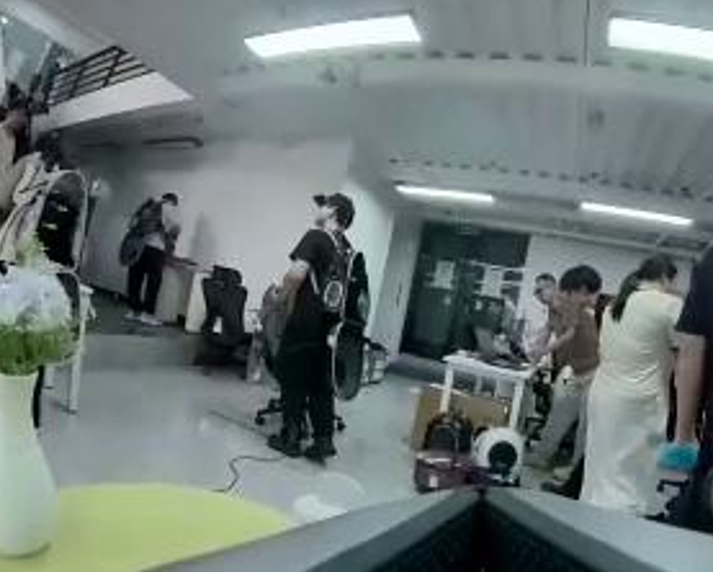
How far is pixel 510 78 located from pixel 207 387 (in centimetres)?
339.6

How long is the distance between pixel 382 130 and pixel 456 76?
160.1 centimetres

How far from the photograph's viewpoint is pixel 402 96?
3.290 m

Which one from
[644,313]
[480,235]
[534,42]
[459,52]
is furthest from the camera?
[480,235]

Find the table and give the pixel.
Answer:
(111, 544)

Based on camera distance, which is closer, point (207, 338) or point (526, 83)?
point (526, 83)

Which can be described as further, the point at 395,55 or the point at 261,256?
the point at 261,256

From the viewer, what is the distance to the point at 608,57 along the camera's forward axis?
1.935m

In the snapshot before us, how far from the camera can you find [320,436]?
2309 mm

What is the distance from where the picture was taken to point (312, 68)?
3.134 meters

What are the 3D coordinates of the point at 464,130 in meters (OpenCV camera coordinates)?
(0.981, -1.531, 3.545)

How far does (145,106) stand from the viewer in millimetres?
4212

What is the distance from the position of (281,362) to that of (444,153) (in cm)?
303.4

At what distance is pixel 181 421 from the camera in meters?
2.534

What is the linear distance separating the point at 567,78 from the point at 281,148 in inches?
132.30

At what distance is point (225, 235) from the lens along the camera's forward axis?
15.460 feet

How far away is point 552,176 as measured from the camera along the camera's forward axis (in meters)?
3.921

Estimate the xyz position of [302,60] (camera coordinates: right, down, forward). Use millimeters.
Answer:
(-523, -1858, 3119)
